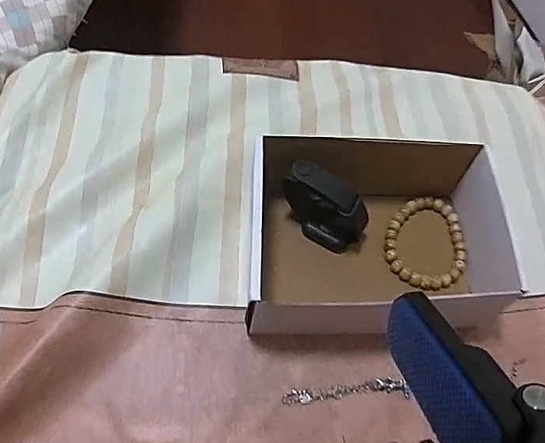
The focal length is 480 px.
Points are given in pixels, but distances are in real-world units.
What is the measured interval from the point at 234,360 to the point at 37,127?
0.263 m

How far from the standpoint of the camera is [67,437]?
0.269m

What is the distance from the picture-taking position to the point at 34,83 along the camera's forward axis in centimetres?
40.6

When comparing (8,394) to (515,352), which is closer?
(8,394)

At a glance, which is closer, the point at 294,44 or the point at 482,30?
the point at 294,44

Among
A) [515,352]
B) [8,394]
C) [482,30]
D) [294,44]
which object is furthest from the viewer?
[482,30]

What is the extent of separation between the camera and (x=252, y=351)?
0.316 meters

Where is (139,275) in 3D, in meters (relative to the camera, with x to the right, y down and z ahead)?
(-0.091, 0.038, 0.322)

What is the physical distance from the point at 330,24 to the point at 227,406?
1107 millimetres

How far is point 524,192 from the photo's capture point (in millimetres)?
401

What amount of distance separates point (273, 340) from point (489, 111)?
1.012ft

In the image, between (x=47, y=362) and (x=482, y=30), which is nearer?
(x=47, y=362)

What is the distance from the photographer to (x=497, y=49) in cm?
86.5

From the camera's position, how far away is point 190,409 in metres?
0.293

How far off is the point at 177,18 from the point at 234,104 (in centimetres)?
86.9

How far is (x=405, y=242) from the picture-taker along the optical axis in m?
0.367

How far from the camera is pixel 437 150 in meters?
0.337

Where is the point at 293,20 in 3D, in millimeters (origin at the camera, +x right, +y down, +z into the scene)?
(67, -519, 1179)

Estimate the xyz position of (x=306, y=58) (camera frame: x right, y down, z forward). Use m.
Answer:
(0.091, -0.389, 1.111)

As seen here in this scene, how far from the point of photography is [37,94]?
0.395m

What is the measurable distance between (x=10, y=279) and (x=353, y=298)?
25.1 centimetres

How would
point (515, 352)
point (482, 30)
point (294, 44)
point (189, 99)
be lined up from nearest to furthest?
point (515, 352) < point (189, 99) < point (294, 44) < point (482, 30)

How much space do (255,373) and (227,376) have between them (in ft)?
0.059
